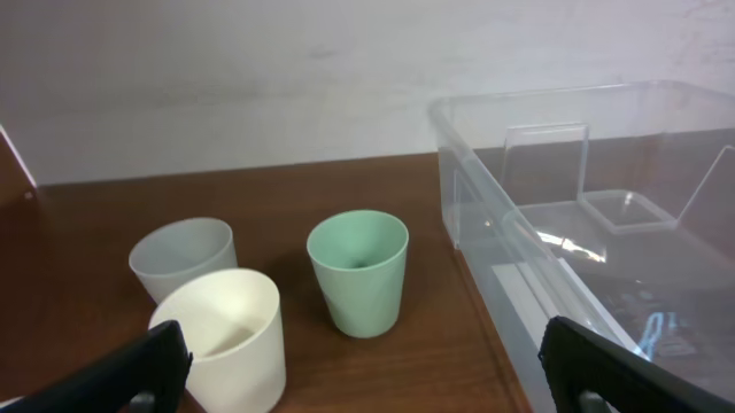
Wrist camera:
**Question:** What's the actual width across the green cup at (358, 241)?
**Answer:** 2.6 inches

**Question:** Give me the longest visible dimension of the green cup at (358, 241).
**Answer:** 3.9 inches

